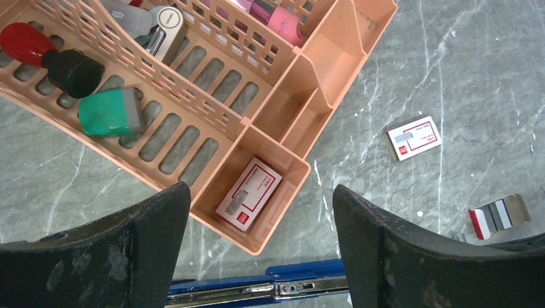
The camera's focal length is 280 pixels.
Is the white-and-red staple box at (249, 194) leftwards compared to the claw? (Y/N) Y
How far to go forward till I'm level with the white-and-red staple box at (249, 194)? Roughly 2.7in.
